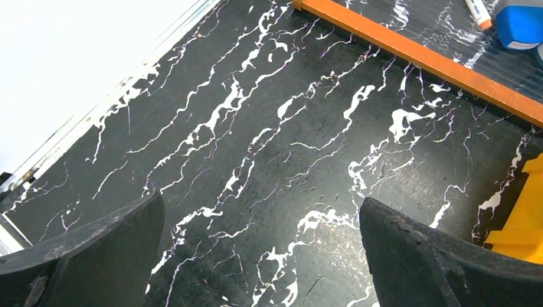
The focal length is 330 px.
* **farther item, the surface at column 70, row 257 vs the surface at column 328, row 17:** surface at column 328, row 17
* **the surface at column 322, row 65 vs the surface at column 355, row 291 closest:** surface at column 355, row 291
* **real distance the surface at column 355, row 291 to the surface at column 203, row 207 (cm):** 17.5
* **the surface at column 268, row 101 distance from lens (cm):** 37.4
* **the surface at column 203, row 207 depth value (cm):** 34.2
